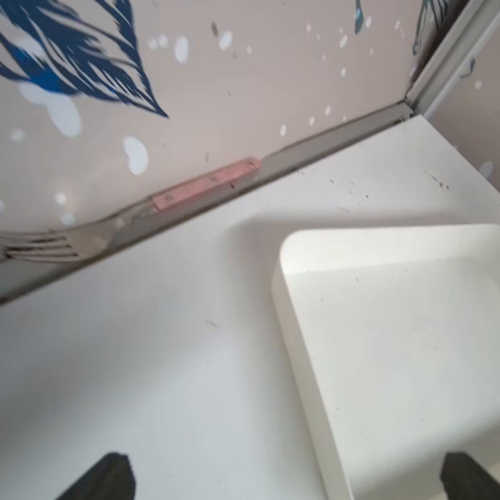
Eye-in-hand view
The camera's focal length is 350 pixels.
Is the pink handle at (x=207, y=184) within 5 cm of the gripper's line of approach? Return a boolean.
false
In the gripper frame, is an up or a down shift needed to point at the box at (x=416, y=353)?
down
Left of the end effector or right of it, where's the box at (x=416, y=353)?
right
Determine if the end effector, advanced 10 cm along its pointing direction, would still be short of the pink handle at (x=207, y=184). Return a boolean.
true
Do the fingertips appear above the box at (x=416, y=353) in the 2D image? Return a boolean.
false
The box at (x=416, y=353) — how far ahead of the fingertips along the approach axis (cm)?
approximately 16.7 cm
